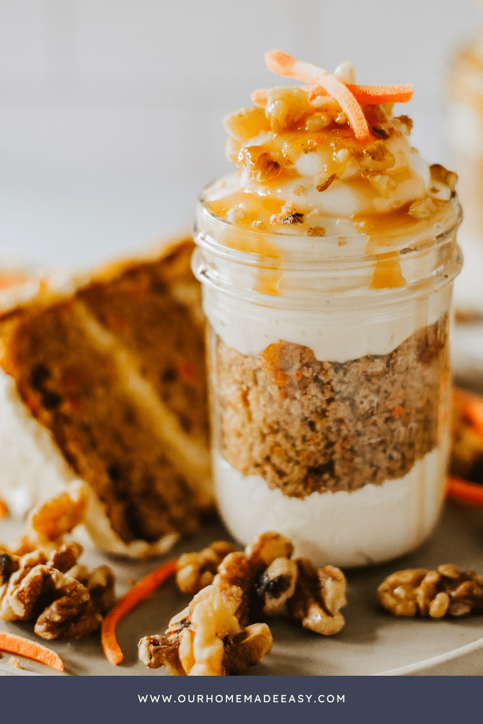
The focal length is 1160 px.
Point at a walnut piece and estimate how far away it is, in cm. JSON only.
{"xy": [284, 584], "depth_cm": 31.5}
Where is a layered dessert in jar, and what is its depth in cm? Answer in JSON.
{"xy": [330, 318], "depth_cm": 31.0}
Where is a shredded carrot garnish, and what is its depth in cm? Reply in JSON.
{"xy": [355, 90], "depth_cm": 31.1}
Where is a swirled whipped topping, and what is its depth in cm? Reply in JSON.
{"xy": [325, 158], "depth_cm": 30.4}
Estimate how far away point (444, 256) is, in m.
0.321
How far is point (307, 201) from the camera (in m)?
0.304
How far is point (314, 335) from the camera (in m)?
0.313
